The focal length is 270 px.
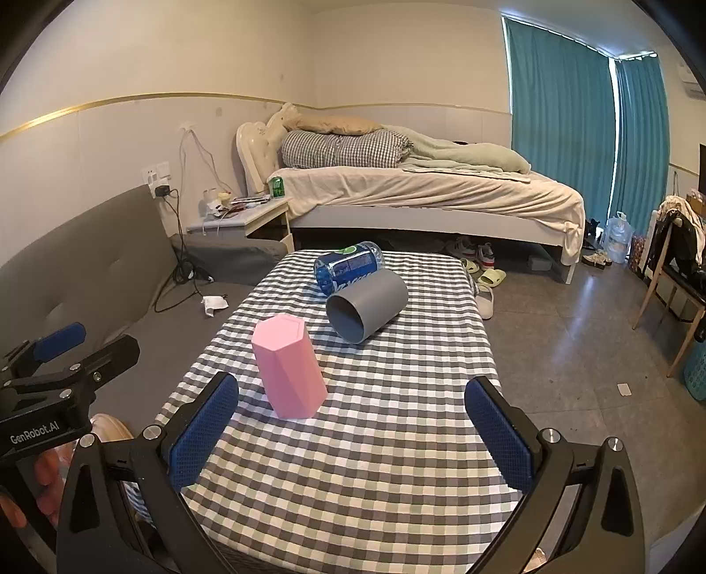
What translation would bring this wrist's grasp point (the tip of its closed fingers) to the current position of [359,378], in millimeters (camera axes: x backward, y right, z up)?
(-179, 7, -59)

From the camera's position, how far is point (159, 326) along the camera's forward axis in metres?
0.737

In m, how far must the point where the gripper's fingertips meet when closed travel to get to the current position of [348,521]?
0.153

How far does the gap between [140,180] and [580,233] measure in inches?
91.50

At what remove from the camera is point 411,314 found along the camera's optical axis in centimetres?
41.1

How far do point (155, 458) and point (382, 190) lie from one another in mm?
1556

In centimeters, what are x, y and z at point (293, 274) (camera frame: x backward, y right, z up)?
(-53.9, -11.9, 4.3)

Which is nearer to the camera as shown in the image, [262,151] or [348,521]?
[348,521]

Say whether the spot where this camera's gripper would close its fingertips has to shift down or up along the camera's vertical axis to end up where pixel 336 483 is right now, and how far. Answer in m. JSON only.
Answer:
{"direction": "down", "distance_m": 0.129}

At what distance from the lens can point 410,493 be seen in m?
0.186

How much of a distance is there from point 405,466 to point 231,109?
6.277 feet

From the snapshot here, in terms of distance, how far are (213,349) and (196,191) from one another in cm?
123.4

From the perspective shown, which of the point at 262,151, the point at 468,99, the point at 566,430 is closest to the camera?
the point at 566,430

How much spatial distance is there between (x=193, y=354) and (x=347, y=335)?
0.512m

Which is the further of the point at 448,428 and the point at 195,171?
the point at 195,171

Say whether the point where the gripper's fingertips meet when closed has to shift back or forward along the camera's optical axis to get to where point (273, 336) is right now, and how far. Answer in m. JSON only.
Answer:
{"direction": "forward", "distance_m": 0.106}

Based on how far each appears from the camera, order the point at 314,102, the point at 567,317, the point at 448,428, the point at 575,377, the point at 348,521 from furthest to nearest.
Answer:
the point at 314,102 → the point at 567,317 → the point at 575,377 → the point at 448,428 → the point at 348,521

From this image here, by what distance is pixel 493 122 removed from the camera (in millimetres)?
2198

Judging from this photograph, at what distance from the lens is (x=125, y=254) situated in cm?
73.5

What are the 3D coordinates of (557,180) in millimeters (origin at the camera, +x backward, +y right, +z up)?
(-2262, 2371, 1333)

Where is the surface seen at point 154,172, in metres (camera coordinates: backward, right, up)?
(-0.897, -0.898, 0.560)

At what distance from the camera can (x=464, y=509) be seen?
163 millimetres

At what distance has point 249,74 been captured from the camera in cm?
134.5

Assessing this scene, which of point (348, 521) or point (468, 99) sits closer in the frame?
point (348, 521)

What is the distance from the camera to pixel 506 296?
1327 mm

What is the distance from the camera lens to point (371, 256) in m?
0.464

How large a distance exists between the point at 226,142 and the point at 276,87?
2.874 feet
